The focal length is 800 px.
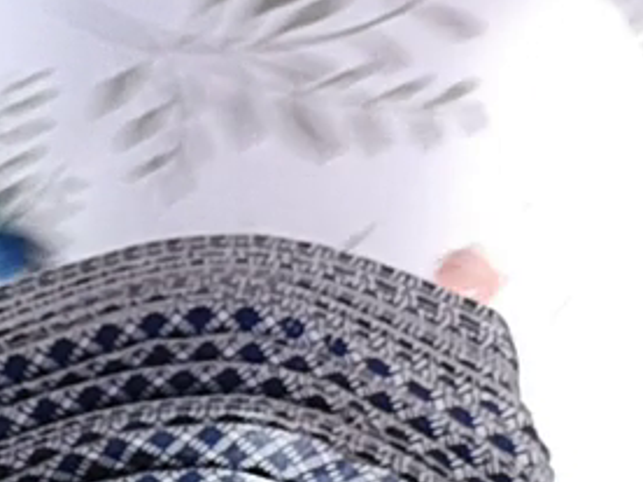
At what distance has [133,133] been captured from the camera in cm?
10.1

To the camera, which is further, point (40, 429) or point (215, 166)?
point (215, 166)

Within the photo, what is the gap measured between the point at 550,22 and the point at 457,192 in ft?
0.086

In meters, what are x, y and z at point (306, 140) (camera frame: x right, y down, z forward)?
(-0.002, -0.013, 0.101)

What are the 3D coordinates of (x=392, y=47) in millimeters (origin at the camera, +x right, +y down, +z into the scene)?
(9, -23, 93)

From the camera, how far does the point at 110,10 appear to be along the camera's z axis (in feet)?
0.298

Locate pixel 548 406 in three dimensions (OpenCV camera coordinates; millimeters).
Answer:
(39, 29, 132)

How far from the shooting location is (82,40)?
9.3cm

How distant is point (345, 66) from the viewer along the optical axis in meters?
0.095

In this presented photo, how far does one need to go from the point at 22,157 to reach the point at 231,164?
0.097ft

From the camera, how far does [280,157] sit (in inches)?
4.05

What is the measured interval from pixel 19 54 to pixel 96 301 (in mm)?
46

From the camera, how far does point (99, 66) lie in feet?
0.314

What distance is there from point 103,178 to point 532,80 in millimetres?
58

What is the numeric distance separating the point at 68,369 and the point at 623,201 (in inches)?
3.06

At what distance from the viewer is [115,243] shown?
11.3 cm

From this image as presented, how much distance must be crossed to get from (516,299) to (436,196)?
0.023 m

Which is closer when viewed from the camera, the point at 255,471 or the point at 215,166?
the point at 255,471

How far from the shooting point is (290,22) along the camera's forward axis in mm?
91

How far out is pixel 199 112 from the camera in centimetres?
9.9

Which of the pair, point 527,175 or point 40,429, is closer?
point 40,429
